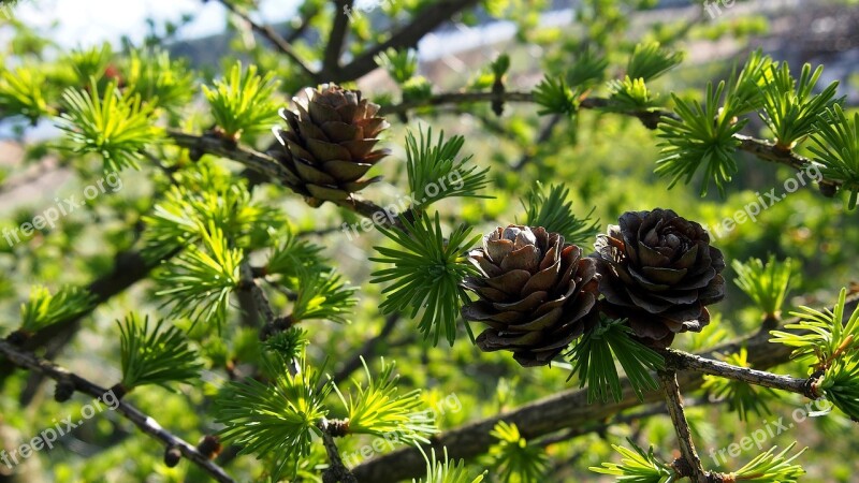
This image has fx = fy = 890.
the pine cone near (530, 293) width estimate (inches): 1
depth at the pine cone near (530, 293) (inches): 7
